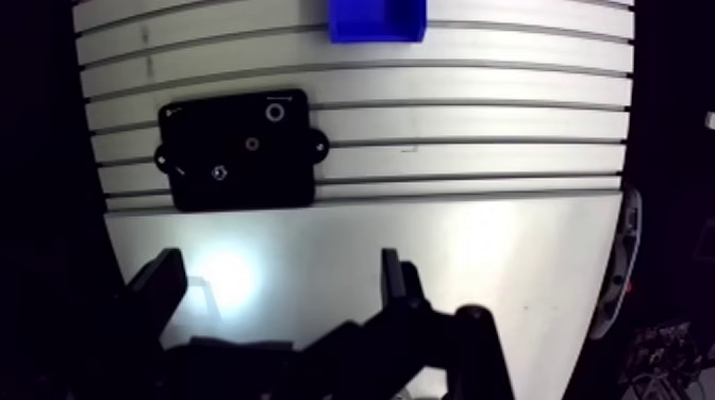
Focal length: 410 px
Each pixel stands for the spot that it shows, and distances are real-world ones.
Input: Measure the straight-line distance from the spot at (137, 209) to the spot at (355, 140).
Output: 0.341 metres
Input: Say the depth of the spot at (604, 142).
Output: 0.509 metres
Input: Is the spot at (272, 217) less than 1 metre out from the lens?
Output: yep
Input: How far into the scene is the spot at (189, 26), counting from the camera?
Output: 0.452 metres
